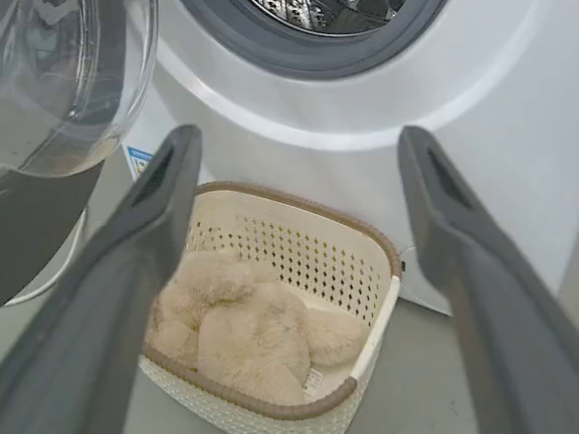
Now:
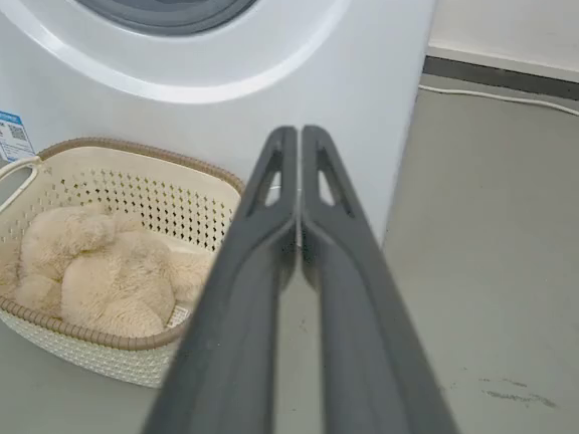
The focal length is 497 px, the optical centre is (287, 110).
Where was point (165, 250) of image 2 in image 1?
[301, 306]
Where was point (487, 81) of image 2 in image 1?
out of view
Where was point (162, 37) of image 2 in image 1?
[308, 81]
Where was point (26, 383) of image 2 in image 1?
out of view
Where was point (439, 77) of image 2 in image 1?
out of view
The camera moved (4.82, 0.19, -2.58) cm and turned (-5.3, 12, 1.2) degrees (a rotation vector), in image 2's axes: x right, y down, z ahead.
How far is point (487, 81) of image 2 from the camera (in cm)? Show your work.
In image 1: out of view, so can't triangulate
Depth by eye ≈ 102.1 cm
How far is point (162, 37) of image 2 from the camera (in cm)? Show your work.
In image 1: (308, 81)
Lens distortion: small
Without the rotation = (308, 81) rotated by (5.3, -12, -1.2) degrees = (202, 34)
Parallax in x = 202 - 162 = 40 px
Pixels from centre = 202 - 287 = -85 px
Depth = (focal length · move right - pixels from centre · move ahead) / parallax = (497 · 4.82 - (-85) · (-2.58)) / 40 = (2395.54 - 219.3) / 40 = 2176.24 / 40 = 54.4 cm
